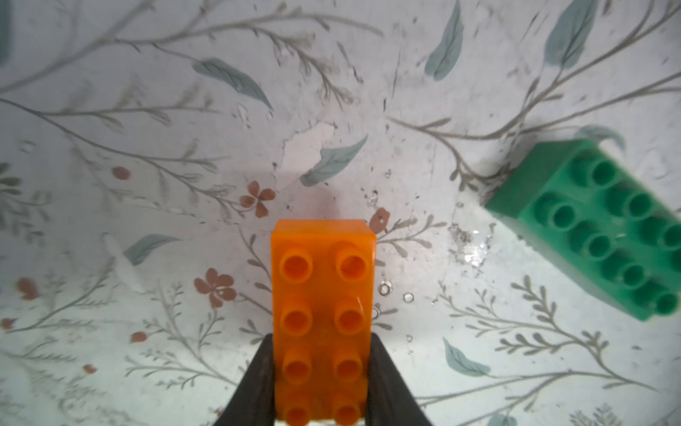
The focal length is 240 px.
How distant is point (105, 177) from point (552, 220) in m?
0.173

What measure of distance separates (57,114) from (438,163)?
6.31 inches

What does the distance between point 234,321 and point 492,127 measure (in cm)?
13.5

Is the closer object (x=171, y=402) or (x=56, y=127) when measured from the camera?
(x=56, y=127)

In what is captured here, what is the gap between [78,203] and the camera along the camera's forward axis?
0.107 m

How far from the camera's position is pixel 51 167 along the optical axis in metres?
0.105

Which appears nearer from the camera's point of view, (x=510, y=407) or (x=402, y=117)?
(x=402, y=117)

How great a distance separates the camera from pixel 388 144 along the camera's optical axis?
0.095 metres

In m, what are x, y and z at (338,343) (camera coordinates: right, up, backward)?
(0.004, -0.039, -0.074)

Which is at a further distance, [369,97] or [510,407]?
[510,407]

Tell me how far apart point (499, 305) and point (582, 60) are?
0.093m

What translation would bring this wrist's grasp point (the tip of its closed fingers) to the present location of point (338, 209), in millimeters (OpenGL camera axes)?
(6, 51, -5)

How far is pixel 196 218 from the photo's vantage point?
105mm

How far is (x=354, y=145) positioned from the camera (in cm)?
9.5

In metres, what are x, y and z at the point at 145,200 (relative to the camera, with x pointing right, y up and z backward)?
(-0.078, 0.004, -0.105)

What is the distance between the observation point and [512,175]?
0.092 metres

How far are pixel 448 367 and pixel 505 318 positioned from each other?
33mm

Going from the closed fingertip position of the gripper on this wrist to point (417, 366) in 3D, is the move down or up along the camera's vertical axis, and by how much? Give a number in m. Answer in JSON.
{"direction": "down", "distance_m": 0.018}

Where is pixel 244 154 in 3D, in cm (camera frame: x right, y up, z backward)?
(-3.3, 2.2, -9.9)

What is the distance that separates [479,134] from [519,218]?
33mm

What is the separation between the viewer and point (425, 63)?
89mm

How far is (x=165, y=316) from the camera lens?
0.378ft

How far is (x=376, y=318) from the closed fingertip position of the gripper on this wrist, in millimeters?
28

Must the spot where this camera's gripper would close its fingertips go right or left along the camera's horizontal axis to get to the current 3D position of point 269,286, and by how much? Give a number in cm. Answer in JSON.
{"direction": "left", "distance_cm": 2.5}

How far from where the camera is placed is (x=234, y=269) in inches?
4.28
